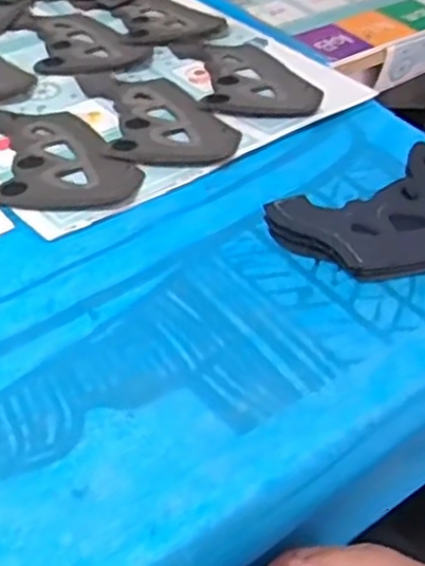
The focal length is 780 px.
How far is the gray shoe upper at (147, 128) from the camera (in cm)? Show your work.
Opposite edges: (76, 77), (237, 149)
True size ≈ 17.4 cm
Size in pixels = sqrt((237 - 76)^2 + (149 - 77)^2) = 176 px
Distance from the camera = focal length * true size / size in pixels = 780 * 17.4 / 176 = 77.1 cm
